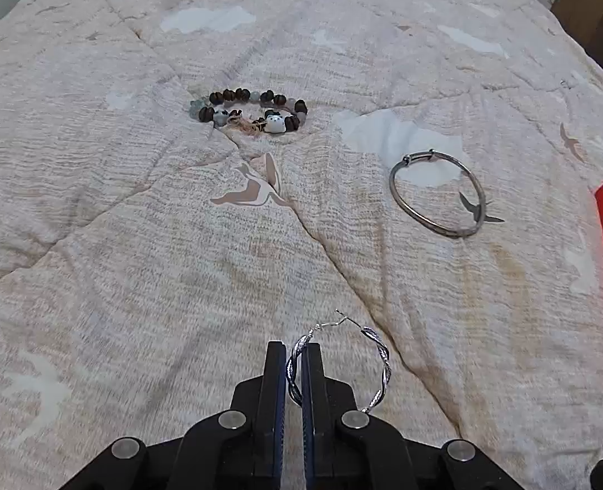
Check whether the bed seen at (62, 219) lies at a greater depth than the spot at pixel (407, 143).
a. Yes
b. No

b

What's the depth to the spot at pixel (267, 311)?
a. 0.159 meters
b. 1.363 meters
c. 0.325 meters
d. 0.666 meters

a

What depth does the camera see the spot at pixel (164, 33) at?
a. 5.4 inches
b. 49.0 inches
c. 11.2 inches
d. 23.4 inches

c

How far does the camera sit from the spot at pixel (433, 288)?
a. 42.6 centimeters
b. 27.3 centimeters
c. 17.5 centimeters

c

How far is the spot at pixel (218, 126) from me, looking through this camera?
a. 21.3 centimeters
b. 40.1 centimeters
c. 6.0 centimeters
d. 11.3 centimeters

a

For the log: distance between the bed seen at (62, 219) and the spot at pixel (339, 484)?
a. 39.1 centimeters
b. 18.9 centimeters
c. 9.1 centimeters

b

